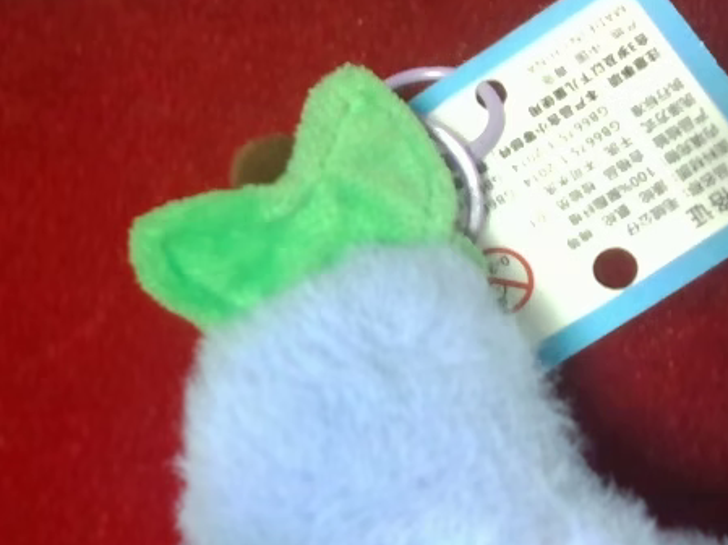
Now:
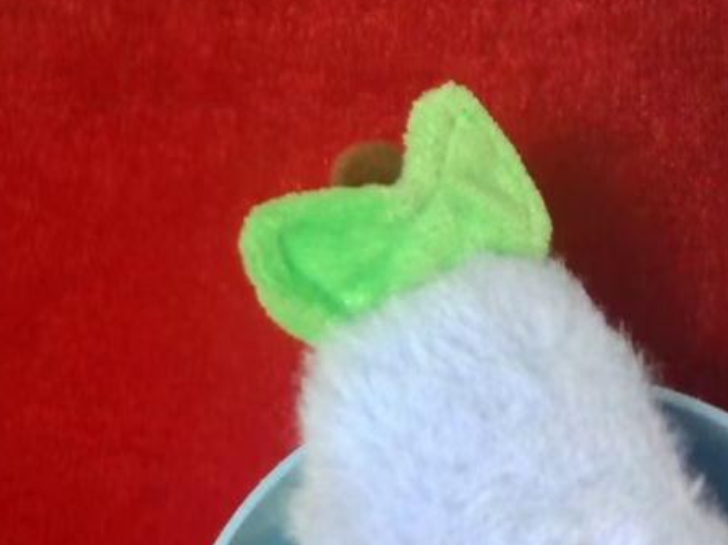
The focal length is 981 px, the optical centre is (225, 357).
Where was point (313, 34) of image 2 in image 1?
out of view
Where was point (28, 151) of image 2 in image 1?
out of view
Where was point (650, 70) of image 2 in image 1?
out of view
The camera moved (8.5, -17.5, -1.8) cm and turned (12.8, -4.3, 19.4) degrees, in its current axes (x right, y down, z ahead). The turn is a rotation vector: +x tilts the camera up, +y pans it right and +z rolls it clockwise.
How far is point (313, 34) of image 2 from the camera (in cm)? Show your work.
Same point in image 1: out of view, so can't triangulate
Depth ≈ 26.3 cm
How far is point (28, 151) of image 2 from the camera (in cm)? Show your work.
Same point in image 1: out of view, so can't triangulate
Depth ≈ 27.3 cm
